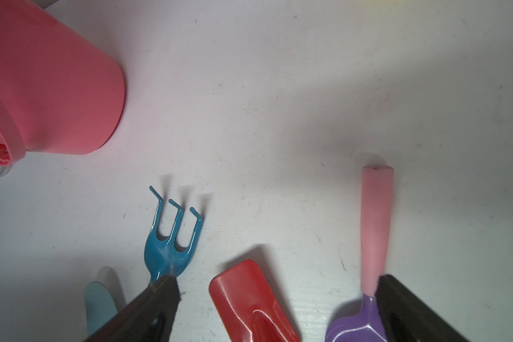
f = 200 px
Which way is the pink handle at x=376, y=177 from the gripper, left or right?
right
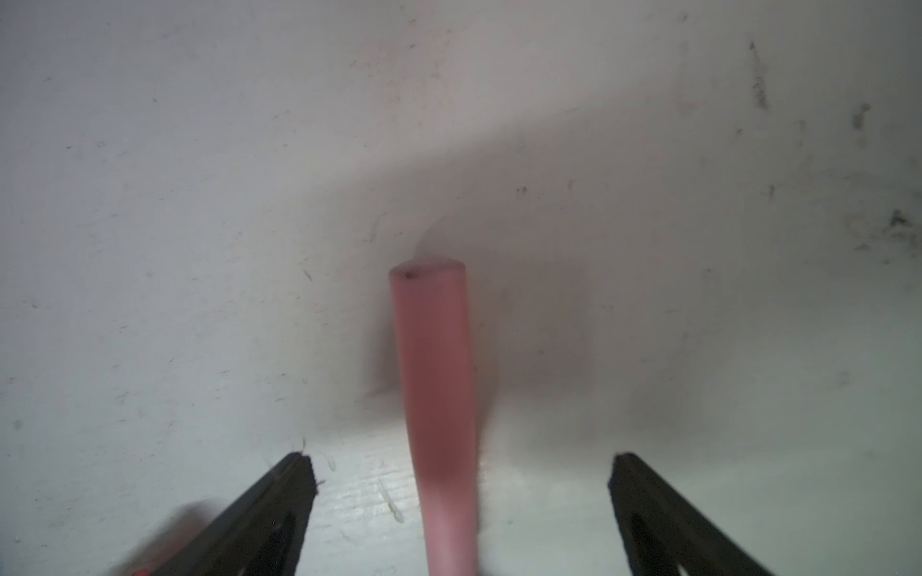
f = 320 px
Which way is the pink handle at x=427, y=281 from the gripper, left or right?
left
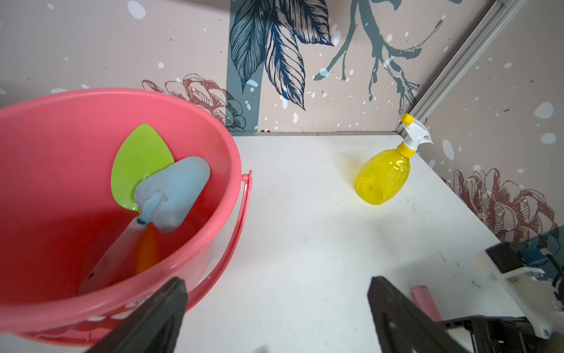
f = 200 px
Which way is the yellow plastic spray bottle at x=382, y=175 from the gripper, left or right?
right
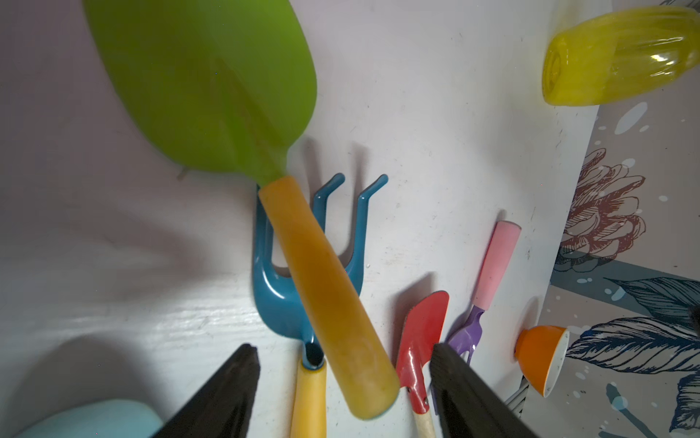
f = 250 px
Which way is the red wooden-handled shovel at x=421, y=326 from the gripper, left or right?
right
